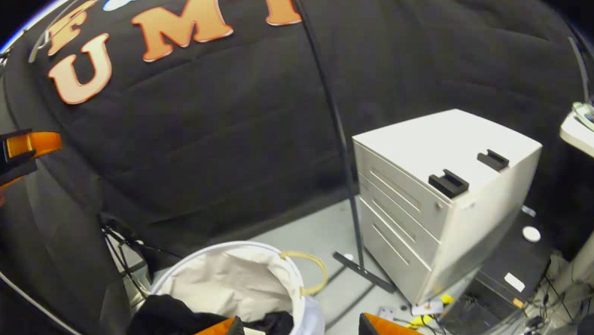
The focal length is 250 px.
[INFO] the grey floor @ (330, 235) camera distance: 1206 mm.
[INFO] range the white drawer cabinet @ (442, 197) to the surface at (461, 94): 1357 mm.
[INFO] closest to lens, the white drawer cabinet @ (442, 197) or the surface at (232, 47): The white drawer cabinet @ (442, 197).
[INFO] measured depth of the surface at (429, 78): 1207 mm.
[INFO] range to the surface at (216, 281): 700 mm.
[INFO] estimated depth of the surface at (461, 94): 1294 mm.
